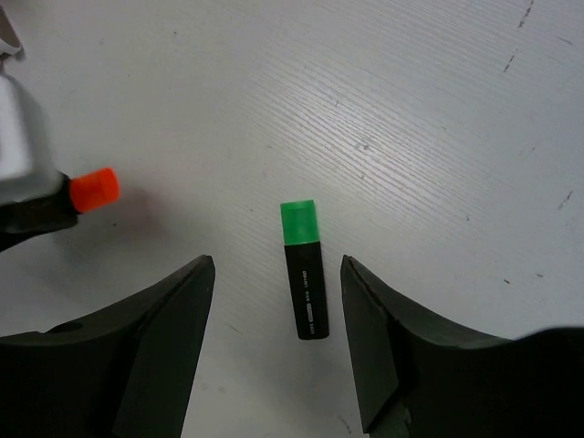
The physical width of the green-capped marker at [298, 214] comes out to 25 millimeters.
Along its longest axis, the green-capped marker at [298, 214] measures 103 millimeters.
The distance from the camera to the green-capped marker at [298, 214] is 267 millimeters.
